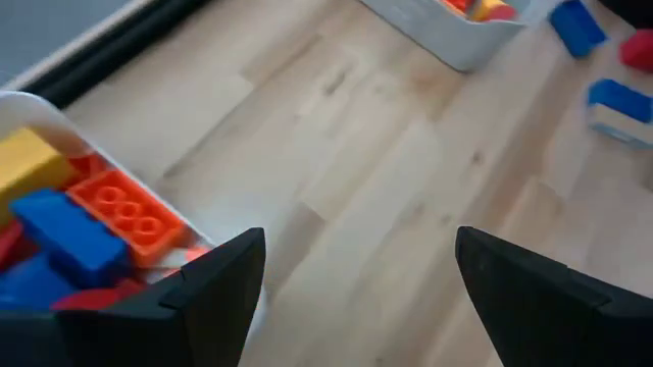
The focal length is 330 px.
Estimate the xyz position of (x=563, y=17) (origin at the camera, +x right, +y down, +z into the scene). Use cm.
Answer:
(28.3, -20.4, 39.4)

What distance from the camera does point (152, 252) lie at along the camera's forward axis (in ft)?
0.663

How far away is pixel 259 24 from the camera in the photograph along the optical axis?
327 mm

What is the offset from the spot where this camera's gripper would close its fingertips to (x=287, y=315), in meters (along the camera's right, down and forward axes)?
(-0.043, 0.081, 0.147)

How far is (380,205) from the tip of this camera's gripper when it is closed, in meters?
0.191

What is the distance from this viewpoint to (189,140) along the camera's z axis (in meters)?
0.281

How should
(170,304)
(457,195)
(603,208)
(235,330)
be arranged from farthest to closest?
(603,208) > (457,195) > (235,330) > (170,304)

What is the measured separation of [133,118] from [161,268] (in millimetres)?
137

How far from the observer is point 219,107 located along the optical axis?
0.966 feet

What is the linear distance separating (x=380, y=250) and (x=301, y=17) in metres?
0.246

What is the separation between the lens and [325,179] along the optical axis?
29.4cm

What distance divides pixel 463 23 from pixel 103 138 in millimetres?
331

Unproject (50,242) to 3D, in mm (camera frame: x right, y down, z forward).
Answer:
(-158, 31, 184)

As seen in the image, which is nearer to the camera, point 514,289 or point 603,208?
point 514,289

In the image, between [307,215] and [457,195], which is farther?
[457,195]

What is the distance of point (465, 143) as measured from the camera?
0.334 meters

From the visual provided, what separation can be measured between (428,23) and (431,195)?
172mm

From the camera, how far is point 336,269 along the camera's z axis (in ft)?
0.898

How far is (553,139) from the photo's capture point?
1.175 ft

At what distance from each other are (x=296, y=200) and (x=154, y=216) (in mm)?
111

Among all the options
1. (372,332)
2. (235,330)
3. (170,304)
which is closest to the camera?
(170,304)

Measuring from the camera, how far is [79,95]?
0.270m

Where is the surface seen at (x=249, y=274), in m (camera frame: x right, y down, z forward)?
(-0.022, 0.024, 0.091)

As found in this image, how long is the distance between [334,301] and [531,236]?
20.4 centimetres

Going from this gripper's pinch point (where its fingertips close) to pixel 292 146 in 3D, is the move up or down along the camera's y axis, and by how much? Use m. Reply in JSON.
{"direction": "up", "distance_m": 0.055}

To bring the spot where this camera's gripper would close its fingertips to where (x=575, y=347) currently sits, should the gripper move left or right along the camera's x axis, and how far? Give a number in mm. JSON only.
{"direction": "right", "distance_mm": 36}

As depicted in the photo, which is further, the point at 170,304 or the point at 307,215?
the point at 307,215
